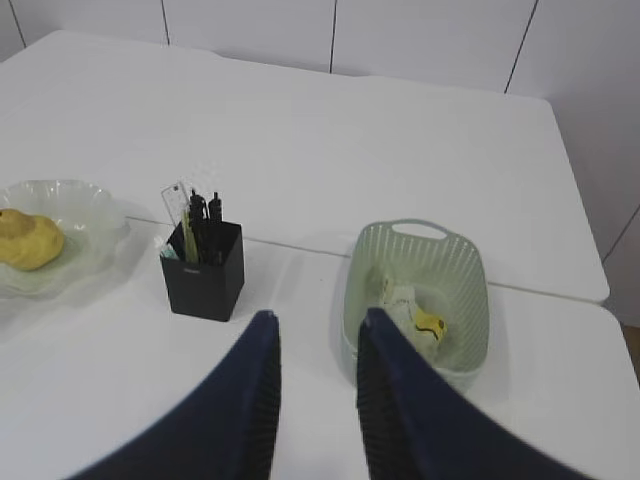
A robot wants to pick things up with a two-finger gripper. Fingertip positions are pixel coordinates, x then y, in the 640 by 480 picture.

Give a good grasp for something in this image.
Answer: [[152, 224], [207, 189]]

